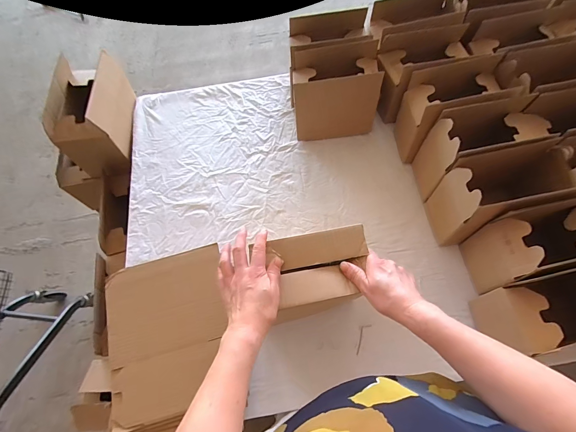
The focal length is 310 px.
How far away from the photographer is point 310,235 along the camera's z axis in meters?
0.506

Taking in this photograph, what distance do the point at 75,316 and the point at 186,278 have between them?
1.149 meters

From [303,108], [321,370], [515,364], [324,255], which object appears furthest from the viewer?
[303,108]

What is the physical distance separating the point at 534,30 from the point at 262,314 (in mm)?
914

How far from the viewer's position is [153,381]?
0.560 metres

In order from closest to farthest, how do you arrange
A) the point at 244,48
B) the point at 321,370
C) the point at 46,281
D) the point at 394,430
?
the point at 394,430, the point at 321,370, the point at 46,281, the point at 244,48

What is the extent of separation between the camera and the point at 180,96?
0.882 meters

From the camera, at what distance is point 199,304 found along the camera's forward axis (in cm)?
61.1

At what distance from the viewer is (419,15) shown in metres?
0.789

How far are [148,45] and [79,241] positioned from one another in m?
1.360

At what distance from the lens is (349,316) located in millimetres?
625

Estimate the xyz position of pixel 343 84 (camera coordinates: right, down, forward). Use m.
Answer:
(0.124, -0.294, 0.687)

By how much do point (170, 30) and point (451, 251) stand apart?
2276 mm

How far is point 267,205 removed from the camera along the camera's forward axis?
28.84 inches

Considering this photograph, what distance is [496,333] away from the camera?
0.508 m

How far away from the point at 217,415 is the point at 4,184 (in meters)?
1.931

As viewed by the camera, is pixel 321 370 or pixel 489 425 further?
pixel 321 370

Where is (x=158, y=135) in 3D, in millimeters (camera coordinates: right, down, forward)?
(-349, -218, 829)

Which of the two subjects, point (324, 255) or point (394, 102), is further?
point (394, 102)

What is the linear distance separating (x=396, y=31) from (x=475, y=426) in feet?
2.381

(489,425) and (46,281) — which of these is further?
(46,281)

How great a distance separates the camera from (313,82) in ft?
2.244

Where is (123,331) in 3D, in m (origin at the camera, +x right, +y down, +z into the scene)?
(-0.311, 0.219, 0.582)
